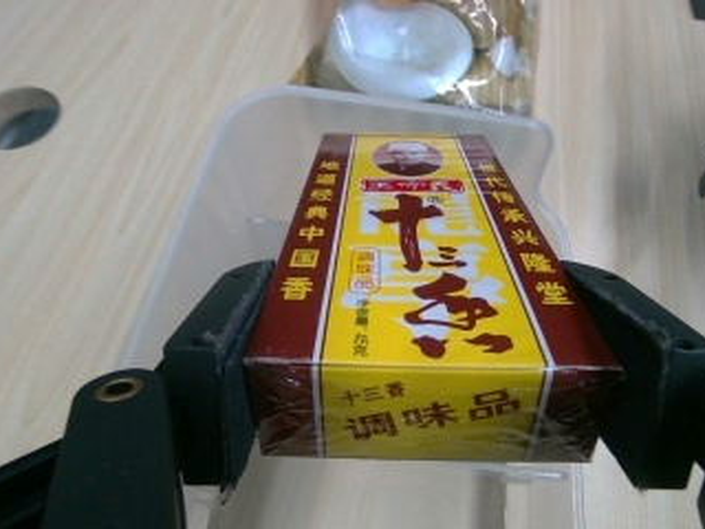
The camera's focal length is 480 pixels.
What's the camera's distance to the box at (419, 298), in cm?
I'd estimate 8.5 cm.
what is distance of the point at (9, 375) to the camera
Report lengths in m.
Looks like 0.228 m.
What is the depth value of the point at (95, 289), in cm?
About 24.8 cm.
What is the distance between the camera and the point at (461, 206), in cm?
Roughly 12.0 cm.
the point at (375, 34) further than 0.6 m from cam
no
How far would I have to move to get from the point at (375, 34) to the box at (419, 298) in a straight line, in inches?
Around 9.9 in, point to point.
